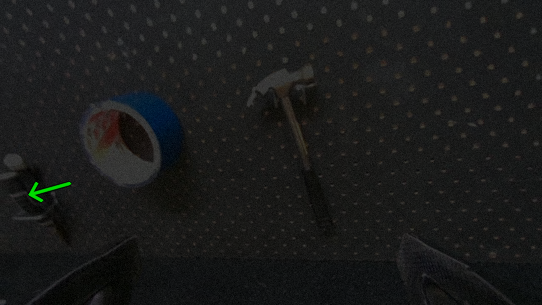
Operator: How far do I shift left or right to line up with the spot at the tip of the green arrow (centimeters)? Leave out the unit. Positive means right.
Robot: -31.5
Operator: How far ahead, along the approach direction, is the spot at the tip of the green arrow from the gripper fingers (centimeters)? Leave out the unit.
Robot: 21.2
